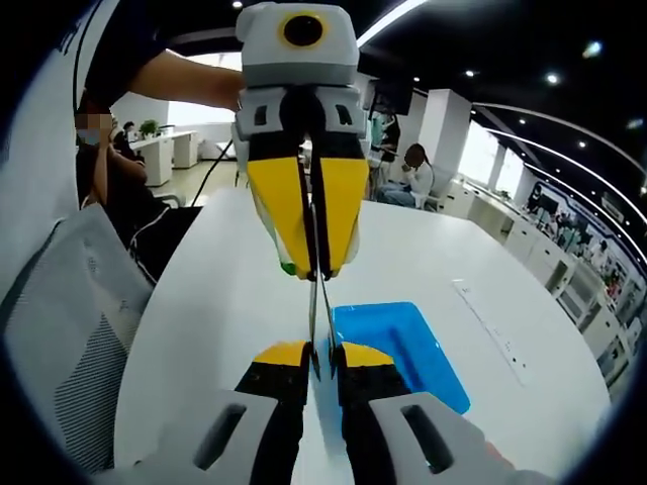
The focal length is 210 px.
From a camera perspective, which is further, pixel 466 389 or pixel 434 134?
pixel 434 134

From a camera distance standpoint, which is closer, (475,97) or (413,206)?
(413,206)

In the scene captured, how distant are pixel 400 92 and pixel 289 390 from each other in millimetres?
1948

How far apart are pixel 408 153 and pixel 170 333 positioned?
2.436m

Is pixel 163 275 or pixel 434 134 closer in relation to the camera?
pixel 163 275

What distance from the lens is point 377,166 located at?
214.5cm

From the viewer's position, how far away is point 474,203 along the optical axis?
7.940ft

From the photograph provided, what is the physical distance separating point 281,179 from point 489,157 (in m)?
5.861

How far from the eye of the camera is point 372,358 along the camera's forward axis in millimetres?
83

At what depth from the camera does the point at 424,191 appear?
7.037 feet

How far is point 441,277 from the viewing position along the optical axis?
1.428 feet

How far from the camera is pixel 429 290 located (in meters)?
0.385

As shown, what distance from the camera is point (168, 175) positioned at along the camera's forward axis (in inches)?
100.95

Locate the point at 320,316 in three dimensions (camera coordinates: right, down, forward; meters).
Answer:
(-0.006, 0.097, 0.290)

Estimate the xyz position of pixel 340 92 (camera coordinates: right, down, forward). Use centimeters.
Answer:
(1.0, -10.5, 11.6)

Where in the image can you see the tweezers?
[313, 303]

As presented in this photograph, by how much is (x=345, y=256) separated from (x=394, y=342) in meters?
0.239

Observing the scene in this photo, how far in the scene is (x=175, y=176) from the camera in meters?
2.780
